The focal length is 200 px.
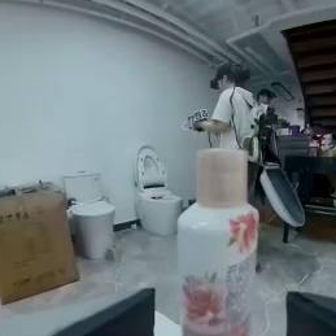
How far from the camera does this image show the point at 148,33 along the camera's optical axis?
7.873ft

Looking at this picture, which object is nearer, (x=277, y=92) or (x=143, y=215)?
(x=143, y=215)

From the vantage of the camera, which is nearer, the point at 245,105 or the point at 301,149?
the point at 245,105

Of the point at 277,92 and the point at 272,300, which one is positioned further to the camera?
the point at 277,92

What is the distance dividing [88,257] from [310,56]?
11.874 feet

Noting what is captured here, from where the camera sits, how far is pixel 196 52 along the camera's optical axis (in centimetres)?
265.6

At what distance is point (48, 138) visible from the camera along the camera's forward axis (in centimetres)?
182.4

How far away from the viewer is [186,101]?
2784 millimetres

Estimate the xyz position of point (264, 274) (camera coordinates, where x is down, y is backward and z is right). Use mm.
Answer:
(722, -1089, 622)

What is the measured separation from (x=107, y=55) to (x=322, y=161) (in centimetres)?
238.1

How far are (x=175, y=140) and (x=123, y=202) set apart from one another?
1.056 m

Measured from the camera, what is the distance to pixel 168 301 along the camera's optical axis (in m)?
0.991

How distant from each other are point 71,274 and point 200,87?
282.0 centimetres

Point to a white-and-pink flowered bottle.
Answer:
(215, 283)

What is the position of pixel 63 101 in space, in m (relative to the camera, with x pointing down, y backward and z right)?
(-0.643, -1.894, -1.027)

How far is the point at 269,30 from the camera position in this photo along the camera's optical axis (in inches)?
80.53

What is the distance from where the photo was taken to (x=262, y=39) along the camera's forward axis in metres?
2.344

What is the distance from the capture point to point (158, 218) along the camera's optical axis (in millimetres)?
2025
